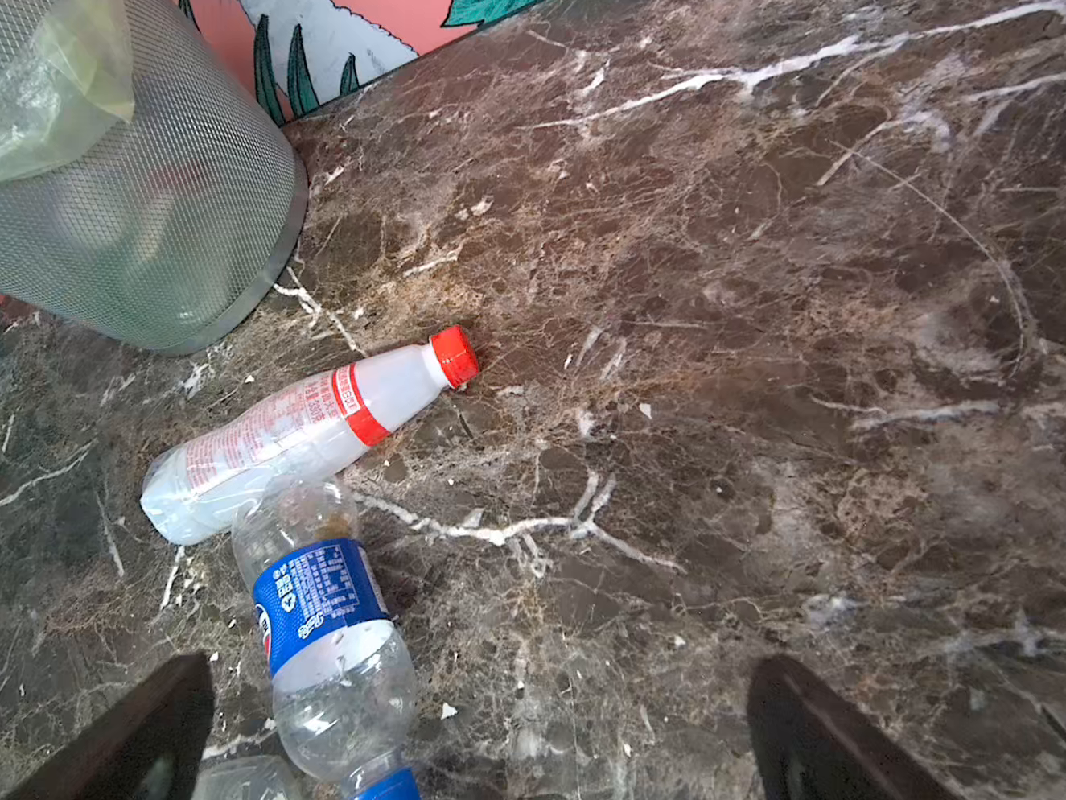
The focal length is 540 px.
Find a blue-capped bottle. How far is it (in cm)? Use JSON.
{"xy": [346, 682], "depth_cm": 22.5}
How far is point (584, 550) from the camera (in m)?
0.254
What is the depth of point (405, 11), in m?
0.471
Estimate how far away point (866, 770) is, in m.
0.065
